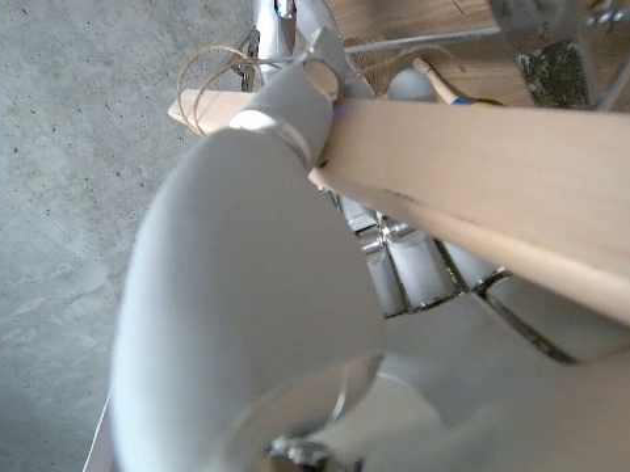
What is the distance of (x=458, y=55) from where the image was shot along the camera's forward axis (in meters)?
0.36

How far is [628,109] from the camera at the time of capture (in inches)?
8.96

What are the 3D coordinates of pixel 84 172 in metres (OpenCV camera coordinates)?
(-0.576, -0.146, 0.794)

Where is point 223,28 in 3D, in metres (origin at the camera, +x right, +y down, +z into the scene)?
(-0.224, -0.479, 0.768)

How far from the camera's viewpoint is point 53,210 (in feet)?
2.64

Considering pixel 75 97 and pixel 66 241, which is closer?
pixel 75 97

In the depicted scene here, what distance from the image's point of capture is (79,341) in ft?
3.16

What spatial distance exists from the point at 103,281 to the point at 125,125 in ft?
1.40

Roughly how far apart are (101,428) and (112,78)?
75.1 cm

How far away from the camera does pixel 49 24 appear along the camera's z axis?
674 millimetres

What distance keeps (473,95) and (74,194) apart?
92.9 cm

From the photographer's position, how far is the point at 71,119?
2.446ft

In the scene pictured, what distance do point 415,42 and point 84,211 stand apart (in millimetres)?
877

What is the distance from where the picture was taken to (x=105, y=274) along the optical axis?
2.986 ft

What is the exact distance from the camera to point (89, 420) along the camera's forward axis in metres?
1.08

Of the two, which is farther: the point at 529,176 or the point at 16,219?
the point at 16,219

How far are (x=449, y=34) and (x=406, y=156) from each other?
0.38 meters

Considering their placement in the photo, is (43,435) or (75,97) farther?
(43,435)

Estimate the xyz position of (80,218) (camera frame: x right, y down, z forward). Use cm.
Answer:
(-61.5, -4.2, 83.2)

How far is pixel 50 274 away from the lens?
33.92 inches

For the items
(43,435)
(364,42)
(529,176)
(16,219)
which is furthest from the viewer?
(43,435)

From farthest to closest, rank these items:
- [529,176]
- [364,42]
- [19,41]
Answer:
[19,41]
[364,42]
[529,176]

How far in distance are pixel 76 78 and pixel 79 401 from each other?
36.96 inches
